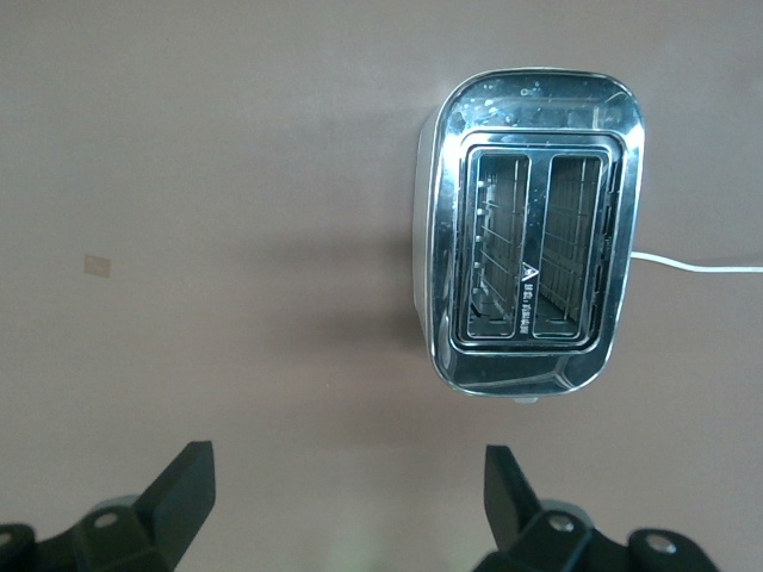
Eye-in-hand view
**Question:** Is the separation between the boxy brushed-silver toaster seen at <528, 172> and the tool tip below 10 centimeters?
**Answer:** No

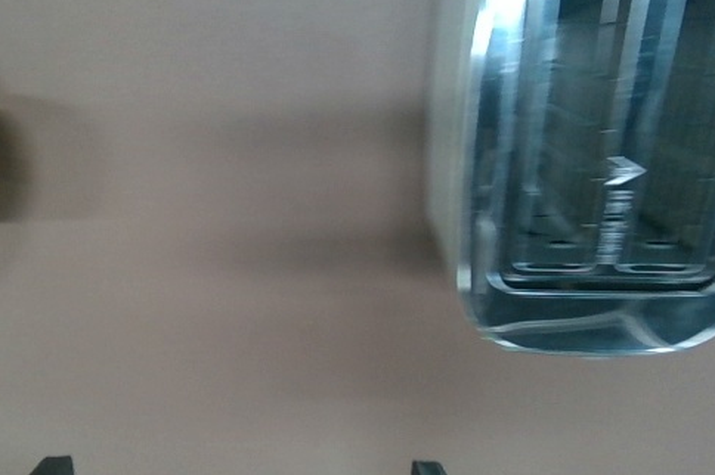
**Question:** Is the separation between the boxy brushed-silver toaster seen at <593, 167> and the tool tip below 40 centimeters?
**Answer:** Yes

